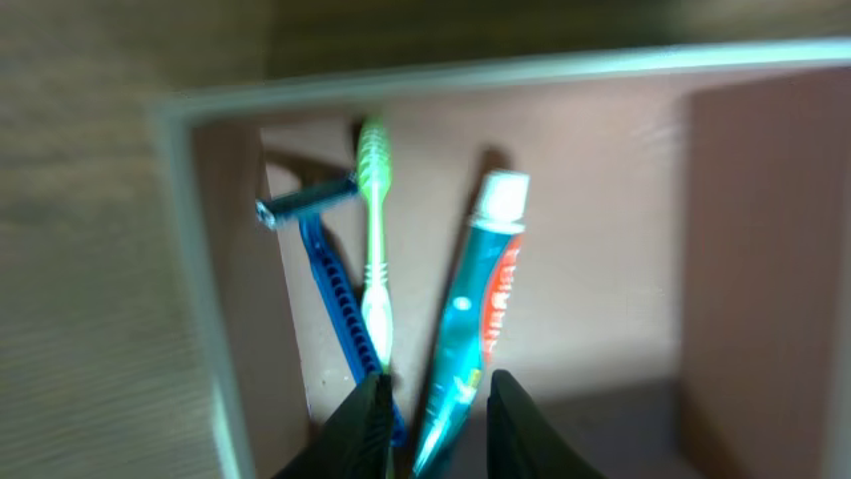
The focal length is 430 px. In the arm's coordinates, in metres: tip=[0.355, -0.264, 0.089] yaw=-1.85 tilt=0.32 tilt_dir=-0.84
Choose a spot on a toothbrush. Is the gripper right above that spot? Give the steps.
Toothbrush: pixel (374, 145)
Spot straight below the gripper: (390, 283)
Gap right in the image ≈ -0.007 m
Gap up in the image ≈ 0.055 m
Image right, in the arm's axes = (cos(yaw), sin(yaw)) = (cos(-1.85), sin(-1.85)) = (-0.276, -0.961)
Image up, in the arm's axes = (-sin(yaw), cos(yaw)) = (0.961, -0.276)
Move = gap right × image right + gap up × image up = -0.007 × (-0.276, -0.961) + 0.055 × (0.961, -0.276) = (0.055, -0.008) m
Target = tip + move = (0.355, -0.264) + (0.055, -0.008) = (0.410, -0.272) m
Length of the move = √(0.055² + (-0.008)²) = 0.056 m
Lined up (within 0.02 m)? 0.056 ≥ 0.02, so no
